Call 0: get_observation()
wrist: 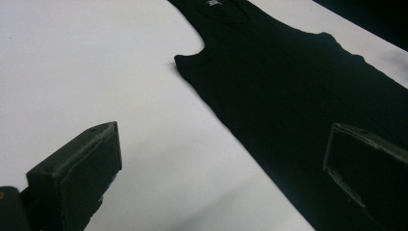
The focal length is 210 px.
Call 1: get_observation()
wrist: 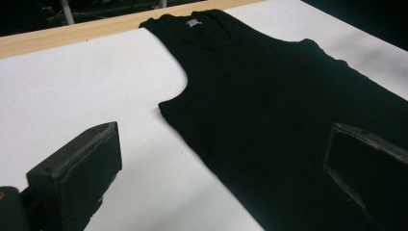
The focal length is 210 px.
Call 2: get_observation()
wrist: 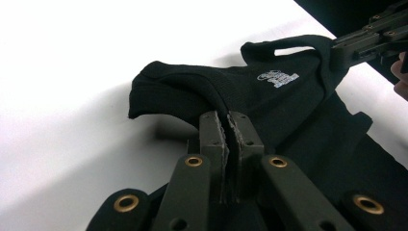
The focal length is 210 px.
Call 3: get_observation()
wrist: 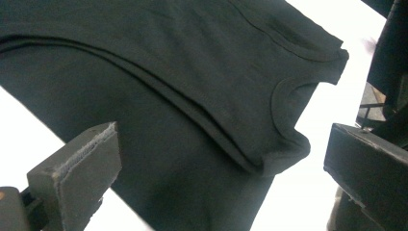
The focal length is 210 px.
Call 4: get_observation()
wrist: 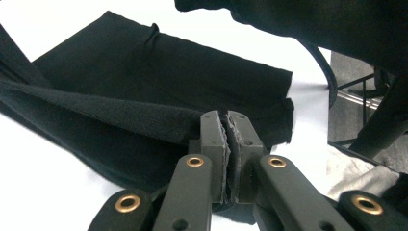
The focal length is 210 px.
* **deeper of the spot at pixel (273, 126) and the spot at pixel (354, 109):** The spot at pixel (354, 109).
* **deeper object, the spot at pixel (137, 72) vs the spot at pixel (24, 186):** The spot at pixel (137, 72).
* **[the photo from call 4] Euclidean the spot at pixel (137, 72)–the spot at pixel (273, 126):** 0.188 m.
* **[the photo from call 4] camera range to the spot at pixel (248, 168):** 0.081 m.
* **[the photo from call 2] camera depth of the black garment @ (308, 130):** 0.246 m.
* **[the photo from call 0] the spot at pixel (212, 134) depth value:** 0.197 m.
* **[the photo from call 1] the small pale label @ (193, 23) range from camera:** 0.416 m.
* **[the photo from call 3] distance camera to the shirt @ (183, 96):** 0.186 m.
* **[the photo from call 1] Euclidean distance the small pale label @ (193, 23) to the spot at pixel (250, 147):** 0.291 m.
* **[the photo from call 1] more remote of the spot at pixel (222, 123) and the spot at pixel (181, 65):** The spot at pixel (181, 65).
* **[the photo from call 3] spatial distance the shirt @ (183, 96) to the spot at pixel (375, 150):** 0.143 m.
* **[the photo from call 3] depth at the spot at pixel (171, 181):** 0.152 m.
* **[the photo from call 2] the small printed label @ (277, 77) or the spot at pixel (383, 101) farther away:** The spot at pixel (383, 101).
